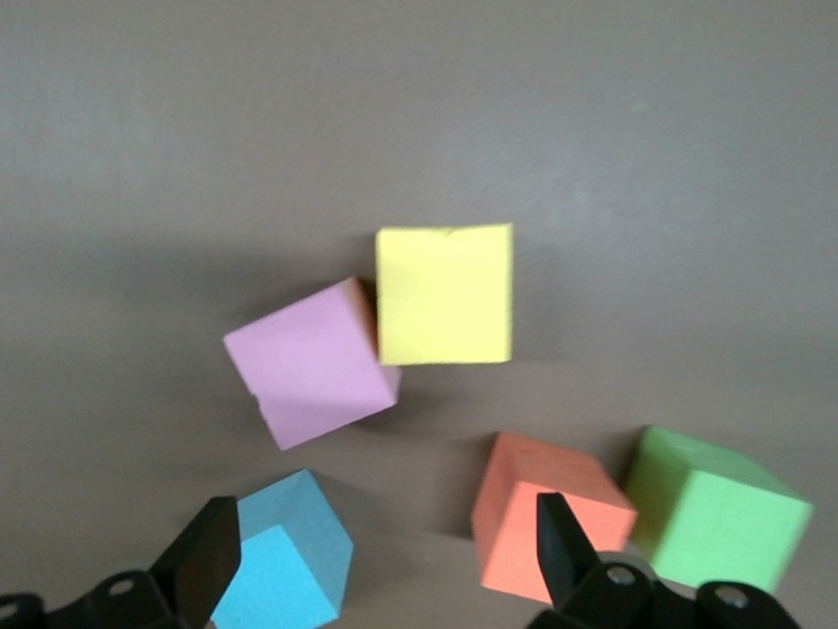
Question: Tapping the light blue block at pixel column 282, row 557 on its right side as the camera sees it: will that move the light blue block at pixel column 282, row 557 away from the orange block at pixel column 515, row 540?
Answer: yes

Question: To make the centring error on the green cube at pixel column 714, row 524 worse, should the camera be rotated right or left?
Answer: left

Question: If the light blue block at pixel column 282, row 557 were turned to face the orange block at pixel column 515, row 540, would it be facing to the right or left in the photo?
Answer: right

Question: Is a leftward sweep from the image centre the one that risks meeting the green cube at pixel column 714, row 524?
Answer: no

